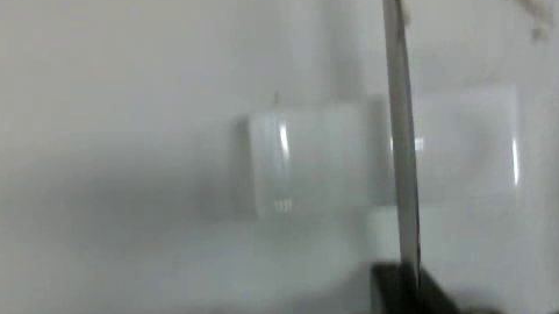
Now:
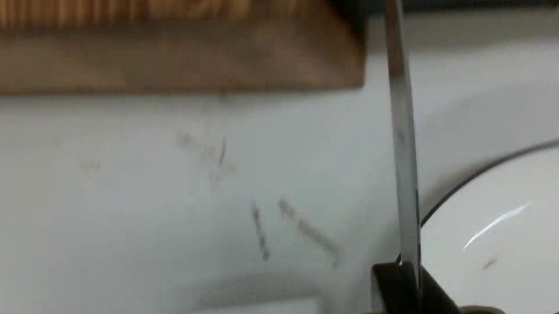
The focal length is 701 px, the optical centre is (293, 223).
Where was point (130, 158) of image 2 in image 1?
out of view
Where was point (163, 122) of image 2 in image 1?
out of view
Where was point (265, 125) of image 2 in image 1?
out of view
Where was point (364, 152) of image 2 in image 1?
out of view
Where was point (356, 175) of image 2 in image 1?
out of view
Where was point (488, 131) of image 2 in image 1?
out of view
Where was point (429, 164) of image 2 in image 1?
out of view
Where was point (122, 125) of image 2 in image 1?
out of view
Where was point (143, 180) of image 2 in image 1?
out of view
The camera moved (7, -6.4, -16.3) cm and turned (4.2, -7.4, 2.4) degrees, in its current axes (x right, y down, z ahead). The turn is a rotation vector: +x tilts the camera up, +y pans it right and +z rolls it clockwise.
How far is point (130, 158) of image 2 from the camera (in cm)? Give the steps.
Same point in image 1: out of view, so can't triangulate
Depth by eye ≈ 36.9 cm
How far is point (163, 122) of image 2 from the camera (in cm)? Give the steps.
Same point in image 1: out of view, so can't triangulate
Depth by eye ≈ 36.5 cm
